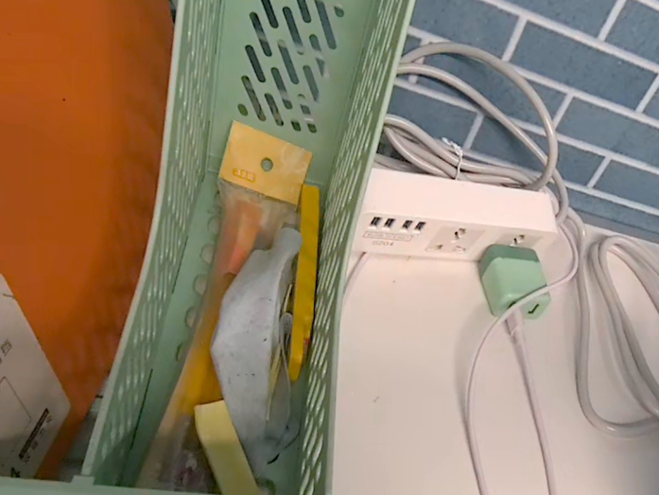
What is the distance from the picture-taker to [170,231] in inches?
13.52

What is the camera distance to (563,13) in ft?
1.501

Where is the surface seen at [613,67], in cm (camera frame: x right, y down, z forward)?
(22.5, -13.4, 47.8)

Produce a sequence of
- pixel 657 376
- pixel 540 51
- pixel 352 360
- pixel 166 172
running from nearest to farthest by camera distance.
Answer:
1. pixel 166 172
2. pixel 352 360
3. pixel 657 376
4. pixel 540 51

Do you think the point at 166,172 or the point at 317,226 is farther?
the point at 317,226

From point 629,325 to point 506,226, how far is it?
0.421 feet

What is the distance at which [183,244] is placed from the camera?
1.338ft

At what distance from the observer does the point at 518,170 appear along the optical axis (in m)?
0.524

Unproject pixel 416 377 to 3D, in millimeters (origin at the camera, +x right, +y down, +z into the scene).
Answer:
(56, 76, 389)

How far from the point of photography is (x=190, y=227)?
429 mm

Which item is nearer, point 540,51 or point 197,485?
point 197,485

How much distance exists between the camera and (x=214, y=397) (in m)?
0.336

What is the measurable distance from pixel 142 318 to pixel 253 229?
0.388 ft

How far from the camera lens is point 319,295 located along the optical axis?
375 mm

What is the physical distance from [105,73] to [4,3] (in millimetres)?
65

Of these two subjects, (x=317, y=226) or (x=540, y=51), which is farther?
(x=540, y=51)

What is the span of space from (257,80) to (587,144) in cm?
28.4

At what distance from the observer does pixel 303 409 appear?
34.9 cm

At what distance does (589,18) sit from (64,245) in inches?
14.62

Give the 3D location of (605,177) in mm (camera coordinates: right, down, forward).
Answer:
(253, -60, 547)

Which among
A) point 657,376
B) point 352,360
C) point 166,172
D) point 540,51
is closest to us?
point 166,172

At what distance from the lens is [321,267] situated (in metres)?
0.388

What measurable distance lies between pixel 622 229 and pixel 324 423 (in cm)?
40.4
